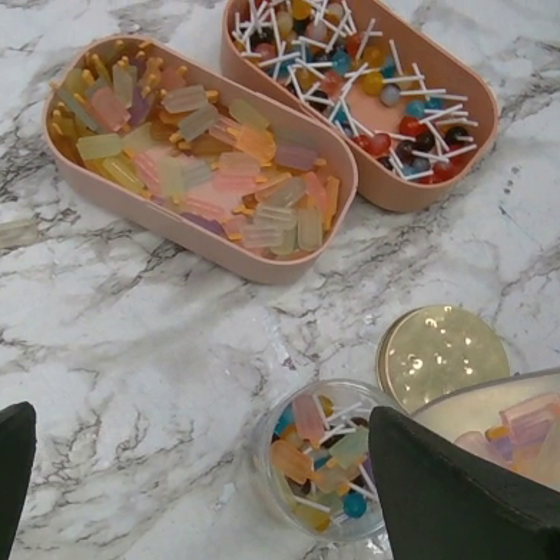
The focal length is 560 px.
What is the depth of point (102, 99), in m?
0.342
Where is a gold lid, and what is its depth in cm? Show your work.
Position in the image: (440, 354)
Opposite edges: (377, 374), (495, 330)
Span in the image = √((495 - 377)² + (374 - 330)²) = 126 px
Real span ≈ 8.4 cm
Depth = focal length × real span / span in the image = 560 × 8.4 / 126 = 37.3 cm
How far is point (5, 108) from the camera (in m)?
0.375
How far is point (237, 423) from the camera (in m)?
0.344
